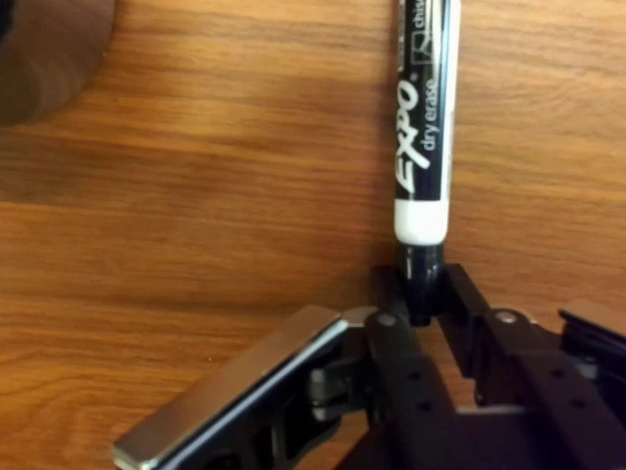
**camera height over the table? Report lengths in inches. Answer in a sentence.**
The camera is at 6.9 inches.

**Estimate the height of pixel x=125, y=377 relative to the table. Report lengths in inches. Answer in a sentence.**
It's 0.0 inches up.

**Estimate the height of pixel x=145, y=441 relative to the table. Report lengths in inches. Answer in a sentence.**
Its height is 3.9 inches.

